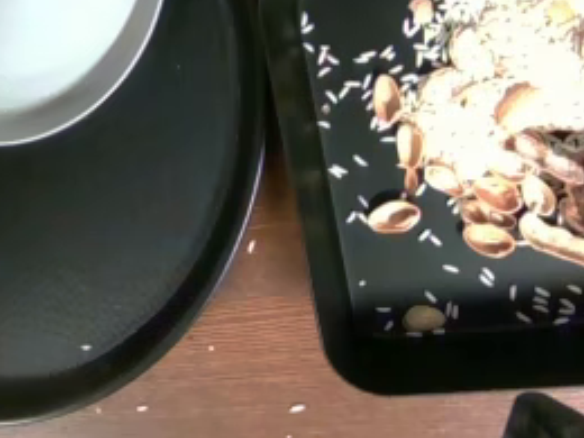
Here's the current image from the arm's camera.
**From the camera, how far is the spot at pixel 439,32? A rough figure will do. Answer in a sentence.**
The depth of the spot at pixel 439,32 is 12 inches.

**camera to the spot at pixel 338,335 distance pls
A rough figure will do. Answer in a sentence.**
By my estimate, the spot at pixel 338,335 is 13 inches from the camera.

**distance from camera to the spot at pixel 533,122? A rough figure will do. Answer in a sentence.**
Measured from the camera, the spot at pixel 533,122 is 12 inches away.

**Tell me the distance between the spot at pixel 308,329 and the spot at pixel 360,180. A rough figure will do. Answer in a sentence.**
The real-world distance between the spot at pixel 308,329 and the spot at pixel 360,180 is approximately 3 inches.

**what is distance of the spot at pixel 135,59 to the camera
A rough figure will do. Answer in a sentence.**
The spot at pixel 135,59 has a depth from the camera of 13 inches.

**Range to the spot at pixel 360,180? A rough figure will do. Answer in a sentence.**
The distance from the camera to the spot at pixel 360,180 is 13 inches.

